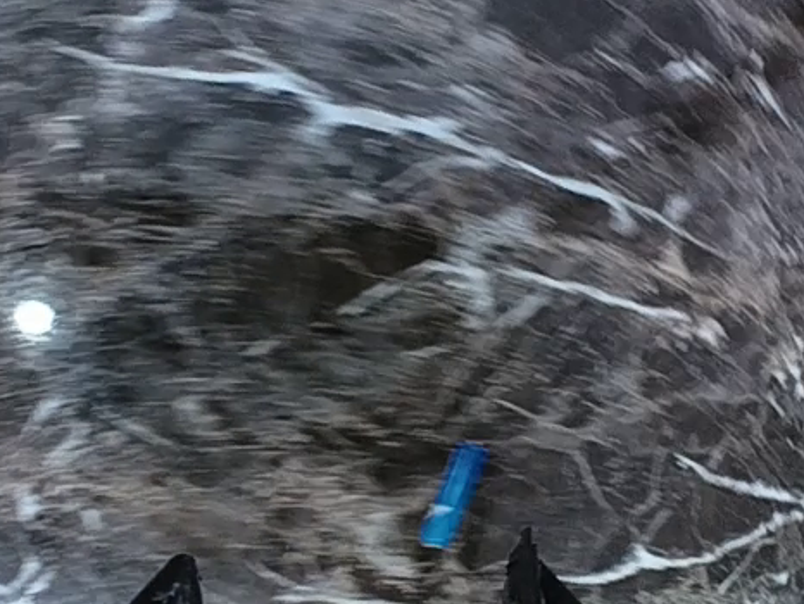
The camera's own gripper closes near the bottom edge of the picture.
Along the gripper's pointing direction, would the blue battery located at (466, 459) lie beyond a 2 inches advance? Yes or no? Yes.
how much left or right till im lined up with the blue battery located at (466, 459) Right: 4.3 centimeters.
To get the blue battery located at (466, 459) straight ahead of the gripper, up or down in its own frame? Down.
